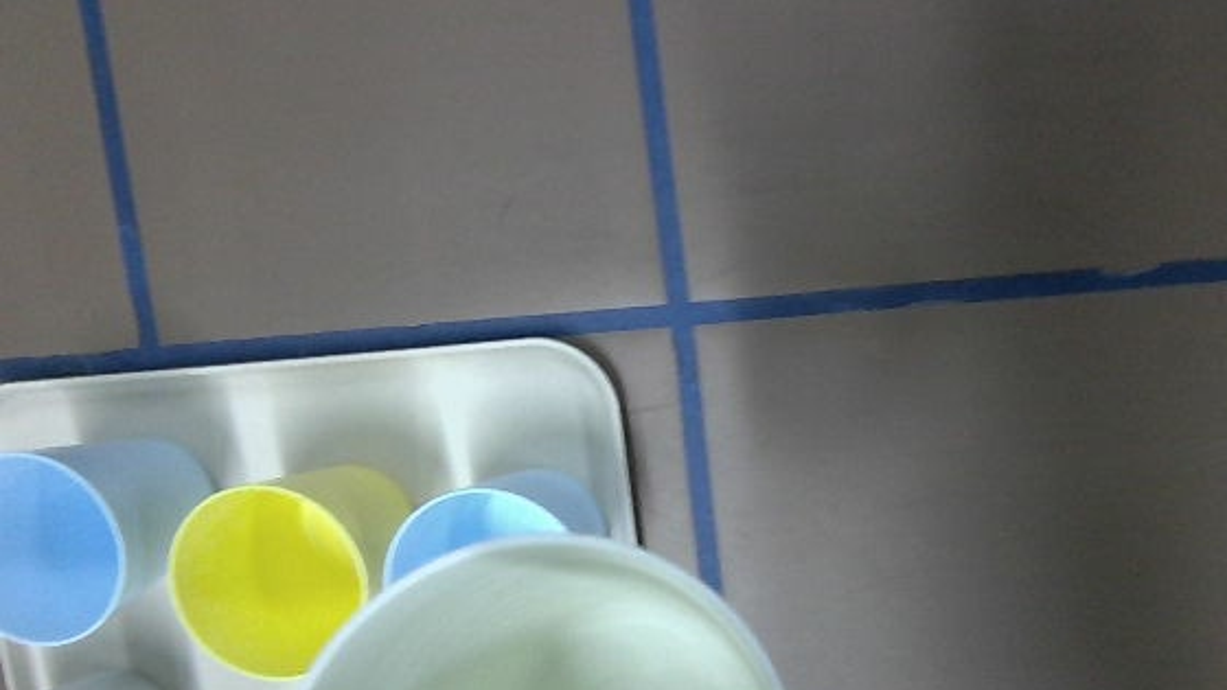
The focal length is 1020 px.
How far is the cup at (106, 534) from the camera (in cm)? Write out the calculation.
Actual size ≈ 7.1 cm
Endpoints: (106, 443), (106, 618)
Size in the image = 618 − 443 = 175 px
Distance = focal length × actual size ÷ size in the image = 1020 × 7.1 ÷ 175 = 41.4 cm
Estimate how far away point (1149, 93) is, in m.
0.407
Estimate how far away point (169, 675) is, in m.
0.478
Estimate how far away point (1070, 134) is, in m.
0.412
